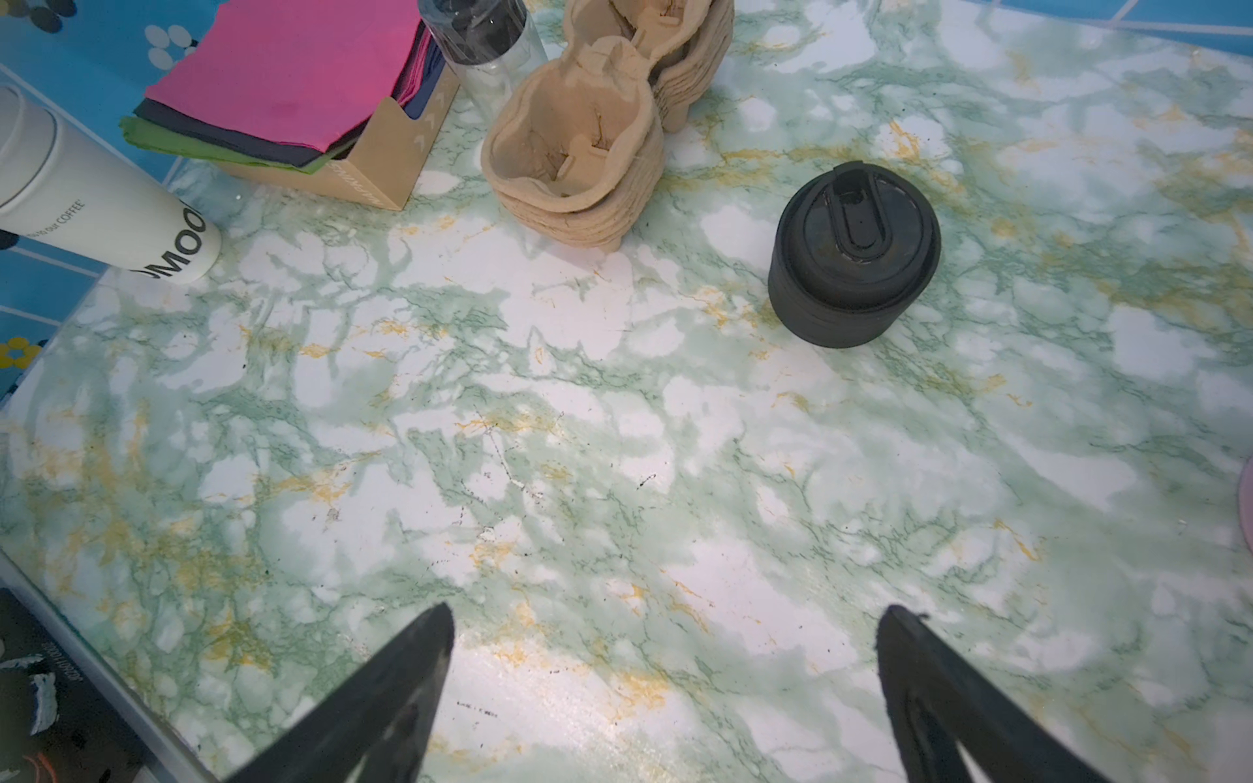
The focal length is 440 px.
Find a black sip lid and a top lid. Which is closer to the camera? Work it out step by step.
Black sip lid: pixel (855, 262), depth ~ 23.7 cm
Top lid: pixel (476, 28), depth ~ 26.5 cm
Depths: 23.7 < 26.5
Answer: black sip lid
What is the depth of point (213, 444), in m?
0.34
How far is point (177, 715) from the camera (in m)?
0.29
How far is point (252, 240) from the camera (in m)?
0.40
